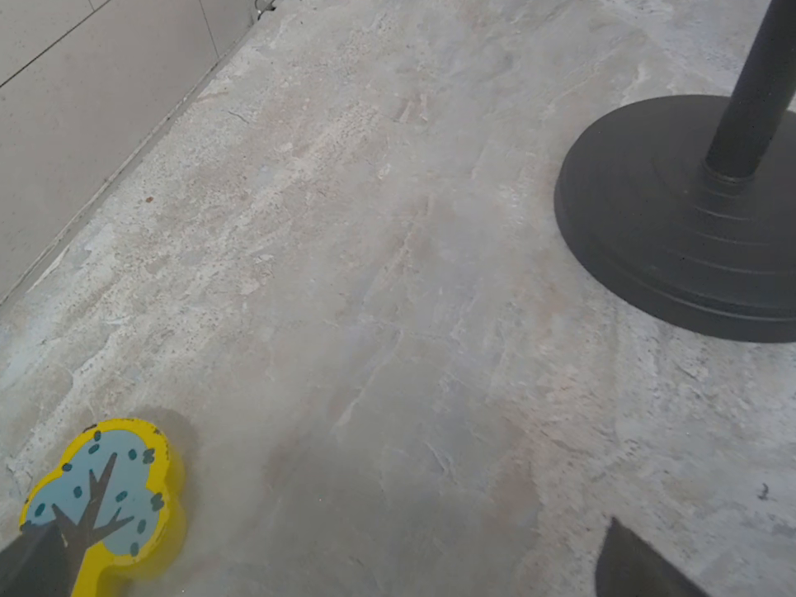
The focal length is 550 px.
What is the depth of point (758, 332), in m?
0.178
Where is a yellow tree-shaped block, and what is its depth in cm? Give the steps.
Location: (113, 487)
Edges: (51, 472), (163, 569)
Apparent span = √((163 - 51)² + (569 - 472)²) = 148 px
Actual span ≈ 4.8 cm
Depth = focal length · actual span / apparent span = 550 · 4.8 / 148 = 17.8 cm
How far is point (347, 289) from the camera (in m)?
0.222
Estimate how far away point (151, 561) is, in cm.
16.1
